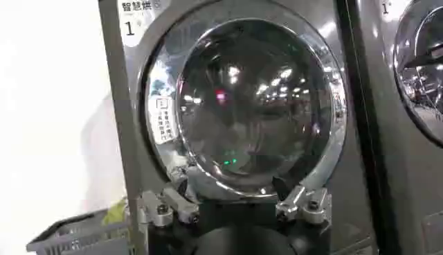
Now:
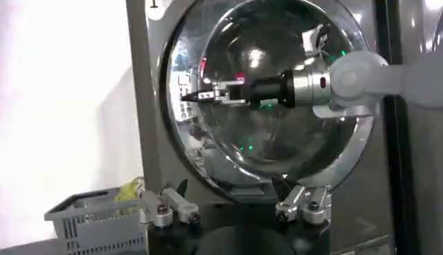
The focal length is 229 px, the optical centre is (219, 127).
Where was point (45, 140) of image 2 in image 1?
[25, 166]
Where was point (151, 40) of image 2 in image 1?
[129, 65]
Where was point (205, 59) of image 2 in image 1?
[182, 82]
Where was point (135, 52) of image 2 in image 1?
[113, 77]
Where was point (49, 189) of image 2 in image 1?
[31, 217]
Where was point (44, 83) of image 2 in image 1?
[22, 108]
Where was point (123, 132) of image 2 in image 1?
[108, 152]
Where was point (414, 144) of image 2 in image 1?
[385, 146]
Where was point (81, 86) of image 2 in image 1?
[62, 109]
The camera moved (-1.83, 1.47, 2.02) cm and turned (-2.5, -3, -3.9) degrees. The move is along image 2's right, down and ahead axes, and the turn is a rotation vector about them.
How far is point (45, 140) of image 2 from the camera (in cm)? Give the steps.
Same point in image 1: (25, 166)
Lens distortion: small
With the camera's turn undone = (25, 166) rotated by (2.5, 3, 3.9) degrees = (44, 142)
Parallax in y = 142 - 140 = 2 px, too small to triangulate
Depth by eye ≈ 121.9 cm
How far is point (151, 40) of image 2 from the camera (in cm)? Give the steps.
Same point in image 1: (129, 65)
Lens distortion: small
With the camera's turn undone = (129, 65) rotated by (2.5, 3, 3.9) degrees = (146, 50)
Parallax in y = 50 - 40 = 10 px
Pixels from centre = 50 - 127 = -77 px
Depth = (focal length × move down - pixels from centre × move ahead) / parallax = (229 × 1.47 - (-77) × 2.02) / 10 = (336.63 - (-155.54)) / 10 = 492.17 / 10 = 49.2 cm
